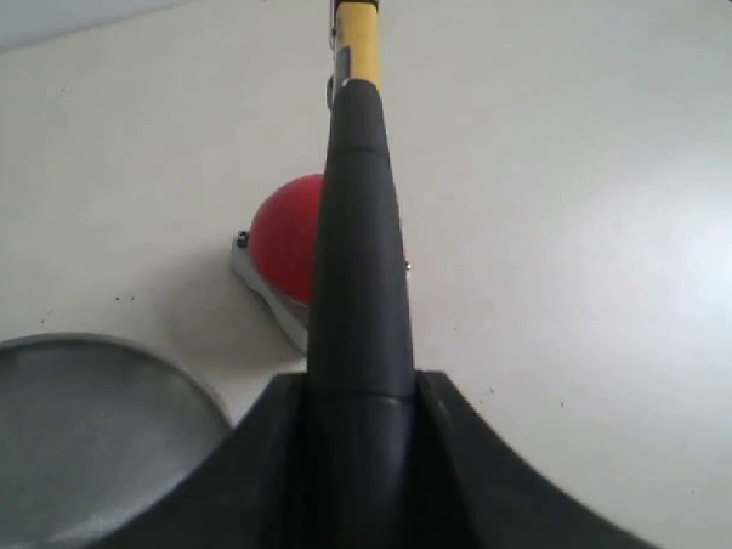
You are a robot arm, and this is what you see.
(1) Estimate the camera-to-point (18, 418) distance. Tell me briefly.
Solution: From where the picture was taken, point (18, 418) is about 290 millimetres away.
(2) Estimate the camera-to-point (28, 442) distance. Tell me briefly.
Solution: From where the picture was taken, point (28, 442) is about 288 millimetres away.
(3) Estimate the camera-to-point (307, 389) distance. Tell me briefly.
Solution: From where the picture was taken, point (307, 389) is about 104 millimetres away.
